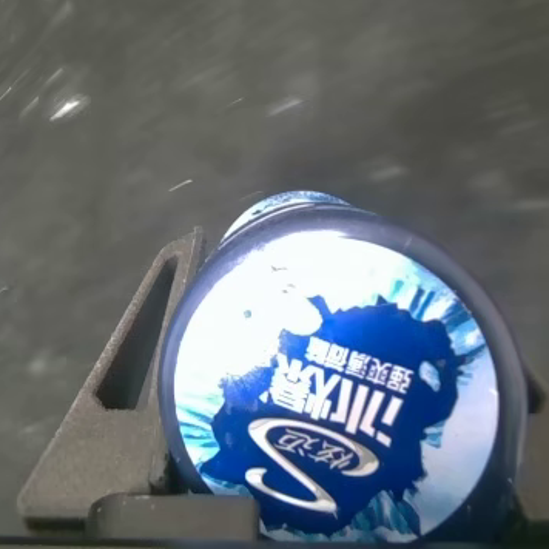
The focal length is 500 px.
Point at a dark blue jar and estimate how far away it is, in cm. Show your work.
Position in the image: (344, 397)
Edge pixels: (162, 366), (520, 366)
Size in pixels = 520 - 162 = 358 px
True size ≈ 4.7 cm
Depth = focal length × true size / size in pixels = 500 × 4.7 / 358 = 6.6 cm
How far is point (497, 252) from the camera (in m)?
0.158
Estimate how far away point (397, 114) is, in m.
0.150
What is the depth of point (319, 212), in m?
0.065
